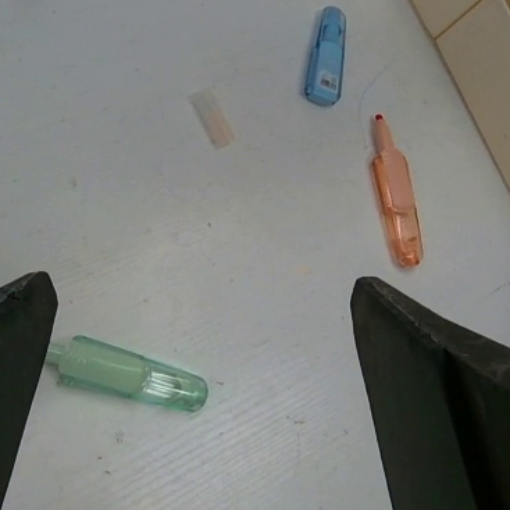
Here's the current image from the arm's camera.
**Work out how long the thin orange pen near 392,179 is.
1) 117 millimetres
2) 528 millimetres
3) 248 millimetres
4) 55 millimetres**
1

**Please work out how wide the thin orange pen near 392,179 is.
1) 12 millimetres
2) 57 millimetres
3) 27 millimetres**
3

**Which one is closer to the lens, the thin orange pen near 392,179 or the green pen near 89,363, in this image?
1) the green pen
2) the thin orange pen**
1

